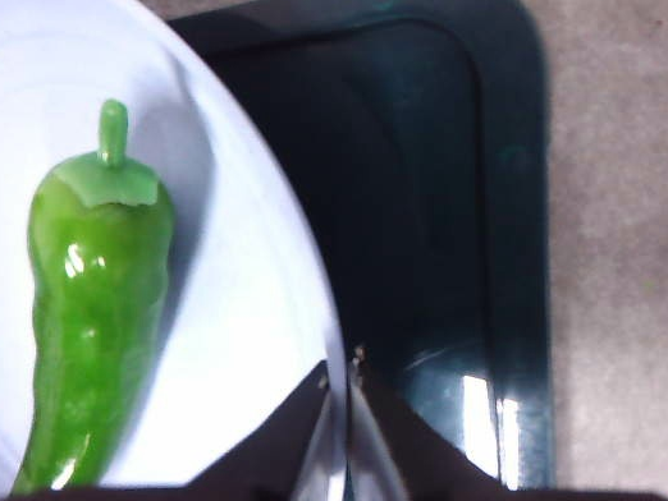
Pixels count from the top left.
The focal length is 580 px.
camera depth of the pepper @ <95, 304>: 14.3 centimetres
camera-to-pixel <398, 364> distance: 14.6 centimetres
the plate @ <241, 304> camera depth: 15.3 centimetres
